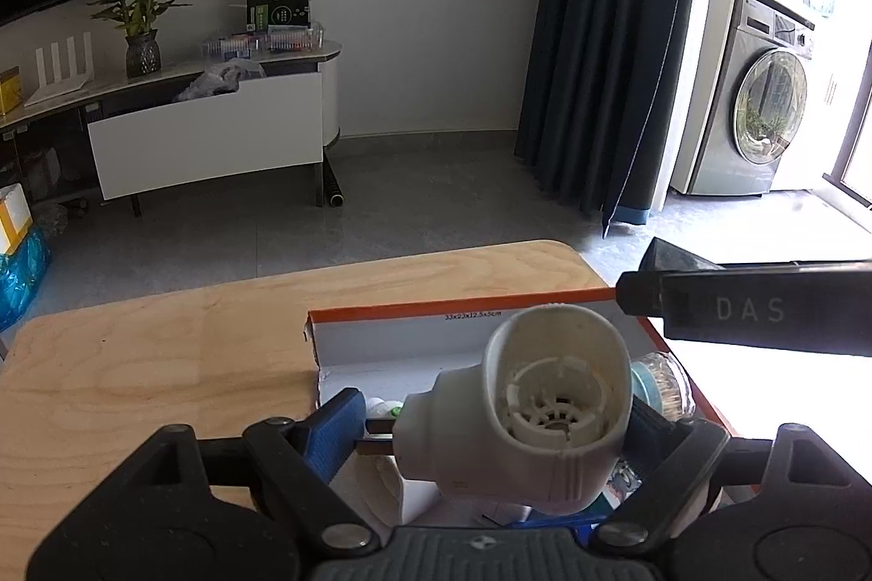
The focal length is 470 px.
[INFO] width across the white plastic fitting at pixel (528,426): 5.0 cm
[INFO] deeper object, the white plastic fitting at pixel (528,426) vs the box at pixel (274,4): the box
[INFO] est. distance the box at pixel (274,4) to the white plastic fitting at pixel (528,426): 141.8 cm
